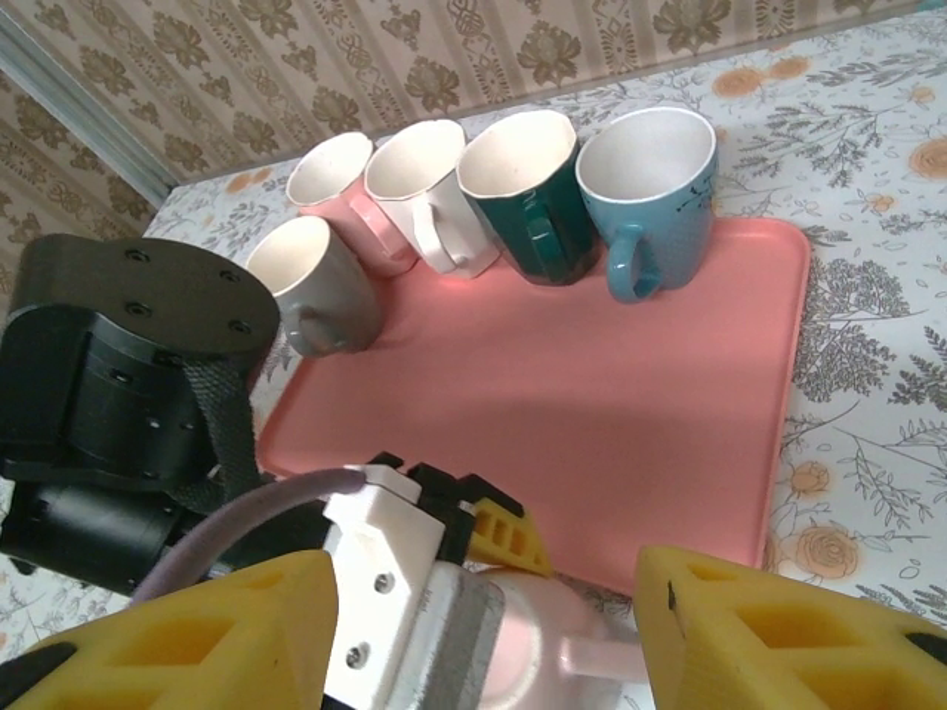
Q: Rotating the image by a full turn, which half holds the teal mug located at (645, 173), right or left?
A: right
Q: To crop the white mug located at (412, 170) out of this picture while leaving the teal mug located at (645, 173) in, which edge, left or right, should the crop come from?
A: left
